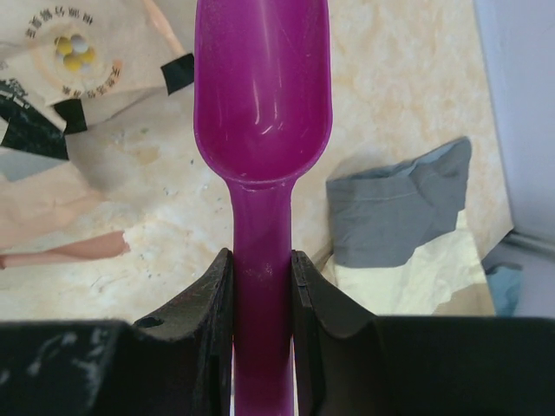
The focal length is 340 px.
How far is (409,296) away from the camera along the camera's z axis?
16.03 inches

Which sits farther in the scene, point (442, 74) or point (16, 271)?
point (442, 74)

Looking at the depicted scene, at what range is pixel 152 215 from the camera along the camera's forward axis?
0.958ft

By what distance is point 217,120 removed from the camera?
0.144 meters

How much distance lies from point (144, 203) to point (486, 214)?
19.89 inches

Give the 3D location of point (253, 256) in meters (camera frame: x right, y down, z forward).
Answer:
(-0.009, 0.017, 0.129)

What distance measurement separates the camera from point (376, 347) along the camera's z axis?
0.042 m

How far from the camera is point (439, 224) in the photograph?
1.362ft

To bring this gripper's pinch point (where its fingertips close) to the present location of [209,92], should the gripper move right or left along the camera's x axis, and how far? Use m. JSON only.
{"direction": "left", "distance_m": 0.025}

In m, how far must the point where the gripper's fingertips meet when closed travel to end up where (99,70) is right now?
0.144

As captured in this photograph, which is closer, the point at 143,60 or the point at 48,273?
the point at 143,60

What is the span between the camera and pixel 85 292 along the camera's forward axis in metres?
0.281

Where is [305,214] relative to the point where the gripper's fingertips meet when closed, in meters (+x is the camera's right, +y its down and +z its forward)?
(0.034, -0.016, 0.219)

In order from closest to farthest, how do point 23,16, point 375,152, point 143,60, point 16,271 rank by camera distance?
point 23,16 < point 143,60 < point 16,271 < point 375,152

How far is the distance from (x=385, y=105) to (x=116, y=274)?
1.073ft

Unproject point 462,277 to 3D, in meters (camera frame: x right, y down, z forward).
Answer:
(0.260, 0.094, 0.473)

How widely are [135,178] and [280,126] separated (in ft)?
0.587

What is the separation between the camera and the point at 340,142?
366 mm

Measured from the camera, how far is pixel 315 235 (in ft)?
1.247

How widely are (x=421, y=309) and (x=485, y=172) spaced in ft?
0.779

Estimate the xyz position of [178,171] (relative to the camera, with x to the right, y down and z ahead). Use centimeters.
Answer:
(-8.6, -3.4, 29.4)

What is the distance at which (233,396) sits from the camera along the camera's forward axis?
5.09 inches

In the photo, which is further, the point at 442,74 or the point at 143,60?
the point at 442,74

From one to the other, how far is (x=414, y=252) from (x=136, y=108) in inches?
12.97

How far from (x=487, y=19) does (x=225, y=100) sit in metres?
0.446

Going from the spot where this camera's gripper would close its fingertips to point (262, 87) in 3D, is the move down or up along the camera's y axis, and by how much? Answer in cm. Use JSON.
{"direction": "up", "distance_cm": 7.3}

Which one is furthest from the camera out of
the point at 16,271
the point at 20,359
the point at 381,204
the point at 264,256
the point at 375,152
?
the point at 375,152
